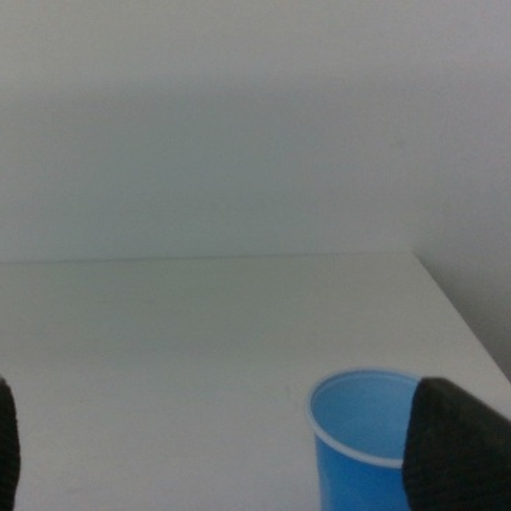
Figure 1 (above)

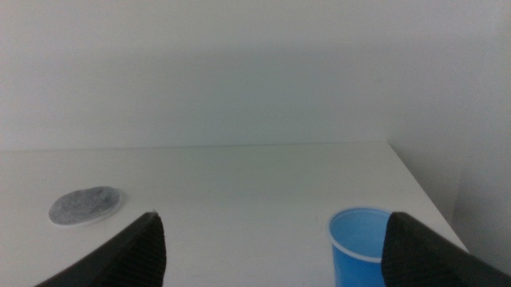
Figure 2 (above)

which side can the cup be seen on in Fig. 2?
right
